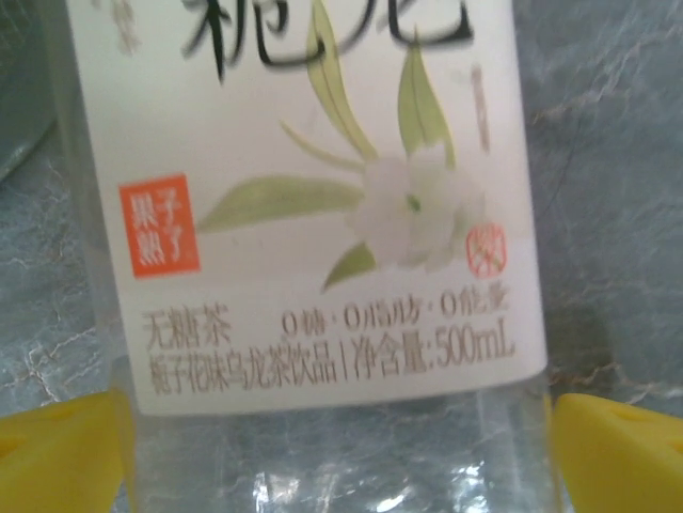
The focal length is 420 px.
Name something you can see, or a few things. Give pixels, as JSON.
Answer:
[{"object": "white flower label", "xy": [319, 214]}]

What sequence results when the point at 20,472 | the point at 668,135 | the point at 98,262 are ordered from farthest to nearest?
the point at 98,262 → the point at 668,135 → the point at 20,472

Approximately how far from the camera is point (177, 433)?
11.7 centimetres

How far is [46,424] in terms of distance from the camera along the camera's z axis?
0.074m

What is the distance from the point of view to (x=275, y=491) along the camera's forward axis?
0.114 m

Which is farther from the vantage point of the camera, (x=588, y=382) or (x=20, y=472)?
(x=588, y=382)

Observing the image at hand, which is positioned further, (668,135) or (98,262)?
(98,262)

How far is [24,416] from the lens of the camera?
78 millimetres

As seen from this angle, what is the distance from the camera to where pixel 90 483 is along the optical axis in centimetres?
8.0

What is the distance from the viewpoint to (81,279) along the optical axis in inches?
4.60

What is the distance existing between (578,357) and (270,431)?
0.260ft

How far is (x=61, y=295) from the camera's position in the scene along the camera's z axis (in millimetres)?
118

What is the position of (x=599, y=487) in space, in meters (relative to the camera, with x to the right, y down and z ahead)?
(0.049, 0.043, 0.078)

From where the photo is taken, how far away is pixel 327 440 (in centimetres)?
11.0

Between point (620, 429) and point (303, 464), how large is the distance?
75mm

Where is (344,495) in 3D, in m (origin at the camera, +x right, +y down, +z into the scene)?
(0.002, 0.063, 0.111)

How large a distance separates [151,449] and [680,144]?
0.152 metres
